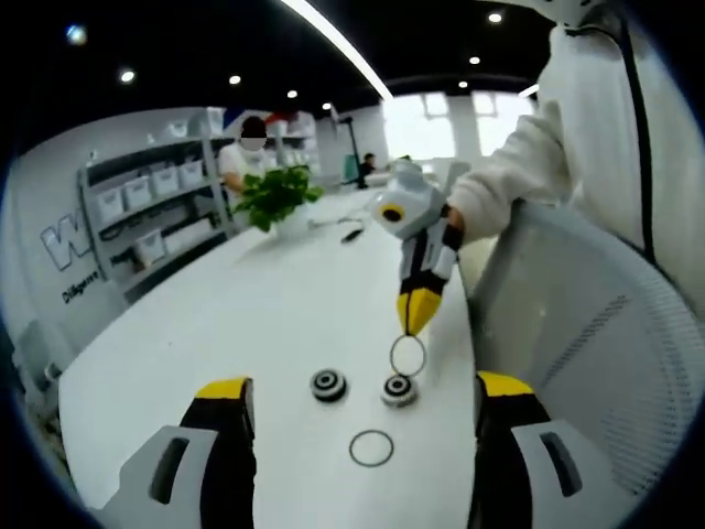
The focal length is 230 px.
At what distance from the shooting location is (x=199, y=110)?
2082 mm

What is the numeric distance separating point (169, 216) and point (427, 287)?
9.752 ft

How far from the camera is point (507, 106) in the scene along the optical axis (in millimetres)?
3393

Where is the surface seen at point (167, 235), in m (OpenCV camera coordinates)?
(-2.213, -0.409, 2.023)

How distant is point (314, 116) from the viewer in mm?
4456

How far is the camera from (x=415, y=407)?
222 millimetres

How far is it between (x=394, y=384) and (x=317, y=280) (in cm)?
35.5

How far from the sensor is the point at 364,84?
12.002 ft

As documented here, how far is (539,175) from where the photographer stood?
257mm

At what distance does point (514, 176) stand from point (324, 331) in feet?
1.262

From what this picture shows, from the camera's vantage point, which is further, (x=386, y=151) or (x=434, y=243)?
(x=386, y=151)

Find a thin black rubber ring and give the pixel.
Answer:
(408, 353)

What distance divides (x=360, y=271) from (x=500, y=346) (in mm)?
356

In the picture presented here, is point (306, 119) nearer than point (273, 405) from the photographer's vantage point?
No

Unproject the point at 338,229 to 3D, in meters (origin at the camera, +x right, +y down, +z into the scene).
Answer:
(-0.081, -0.162, 0.916)

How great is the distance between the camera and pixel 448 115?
3.952 meters

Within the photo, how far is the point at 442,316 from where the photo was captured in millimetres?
351

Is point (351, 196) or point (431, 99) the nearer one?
point (351, 196)
